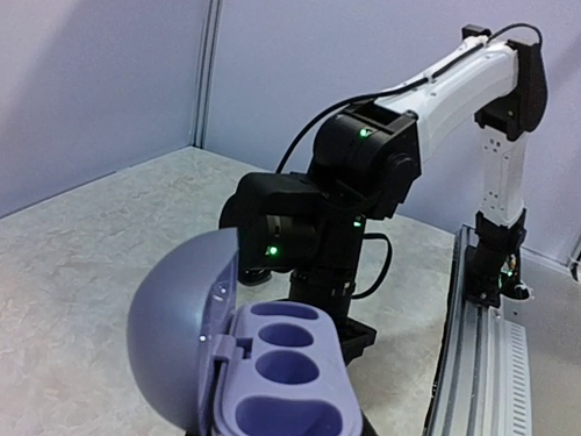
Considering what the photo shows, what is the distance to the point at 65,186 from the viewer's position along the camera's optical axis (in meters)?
0.70

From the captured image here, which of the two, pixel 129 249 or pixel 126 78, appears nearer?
pixel 129 249

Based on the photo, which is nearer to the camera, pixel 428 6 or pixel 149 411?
pixel 149 411

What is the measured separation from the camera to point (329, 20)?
2.699 feet

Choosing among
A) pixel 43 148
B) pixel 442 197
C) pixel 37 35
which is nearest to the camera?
pixel 37 35

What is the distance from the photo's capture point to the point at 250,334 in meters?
0.09

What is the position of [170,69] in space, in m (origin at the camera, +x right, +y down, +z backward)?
(-0.286, -0.356, -0.872)

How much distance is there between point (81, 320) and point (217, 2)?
0.84 meters

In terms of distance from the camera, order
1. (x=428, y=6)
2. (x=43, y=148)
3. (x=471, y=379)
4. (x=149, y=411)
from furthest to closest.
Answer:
(x=428, y=6), (x=43, y=148), (x=471, y=379), (x=149, y=411)

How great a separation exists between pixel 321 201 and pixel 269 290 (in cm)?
28.1

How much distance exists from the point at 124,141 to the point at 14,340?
0.56 meters

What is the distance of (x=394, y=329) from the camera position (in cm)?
51.2

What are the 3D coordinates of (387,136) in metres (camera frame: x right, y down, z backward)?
(0.072, -0.060, -0.283)

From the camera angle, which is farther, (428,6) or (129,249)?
(428,6)

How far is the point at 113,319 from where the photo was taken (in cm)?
43.1

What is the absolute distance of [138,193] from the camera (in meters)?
0.73

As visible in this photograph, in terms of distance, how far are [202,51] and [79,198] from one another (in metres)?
0.52

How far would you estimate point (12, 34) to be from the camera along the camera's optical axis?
18.78 inches

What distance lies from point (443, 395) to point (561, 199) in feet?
1.93

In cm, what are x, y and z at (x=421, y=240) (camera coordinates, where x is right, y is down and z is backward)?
(26.2, 4.4, -76.4)

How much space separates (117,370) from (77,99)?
0.53 m

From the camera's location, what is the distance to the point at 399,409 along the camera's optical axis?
15.27 inches

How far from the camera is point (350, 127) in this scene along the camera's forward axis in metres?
0.30
